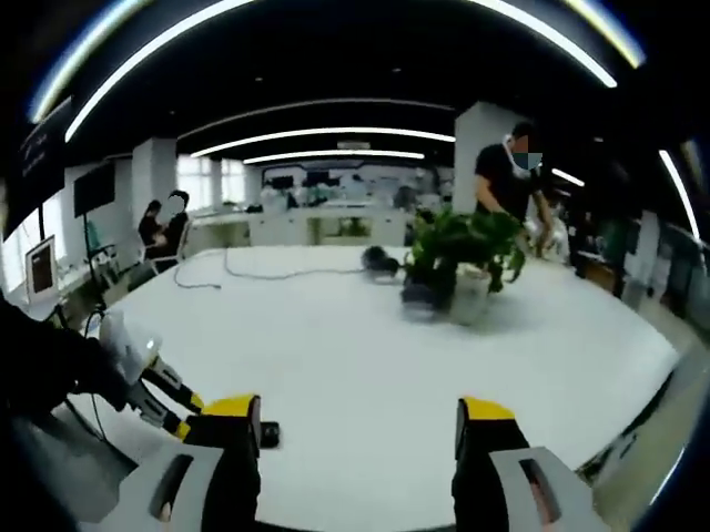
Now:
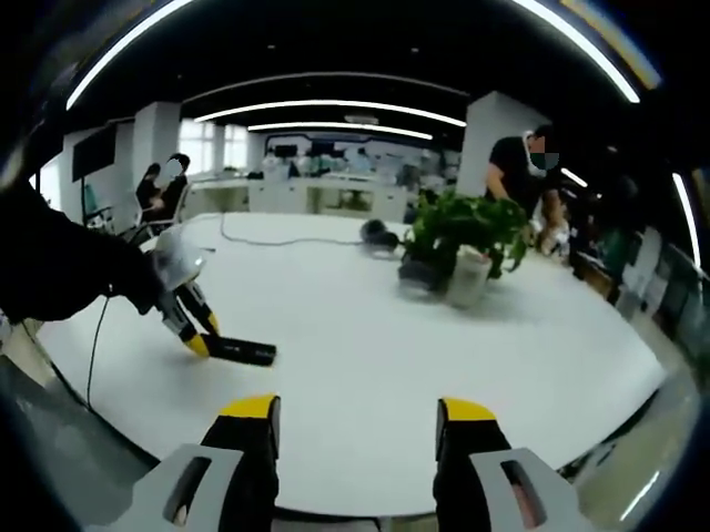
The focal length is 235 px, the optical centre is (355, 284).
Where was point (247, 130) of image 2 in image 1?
[243, 163]
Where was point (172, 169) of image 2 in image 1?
[172, 205]
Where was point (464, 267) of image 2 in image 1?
[464, 285]
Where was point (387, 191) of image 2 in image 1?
[385, 214]
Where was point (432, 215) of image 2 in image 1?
[429, 236]
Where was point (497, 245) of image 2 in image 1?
[496, 258]
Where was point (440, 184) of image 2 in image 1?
[437, 202]
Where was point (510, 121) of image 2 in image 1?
[498, 129]
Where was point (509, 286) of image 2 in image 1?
[511, 296]
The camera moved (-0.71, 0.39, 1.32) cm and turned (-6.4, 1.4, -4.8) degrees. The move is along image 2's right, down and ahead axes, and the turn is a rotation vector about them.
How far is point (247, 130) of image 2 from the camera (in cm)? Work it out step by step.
Same point in image 1: (243, 163)
Lens distortion: too large to triangulate
Estimated depth ~ 398.4 cm
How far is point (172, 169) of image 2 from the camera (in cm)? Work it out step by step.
Same point in image 1: (172, 205)
Lens distortion: too large to triangulate
Estimated depth ~ 154.8 cm
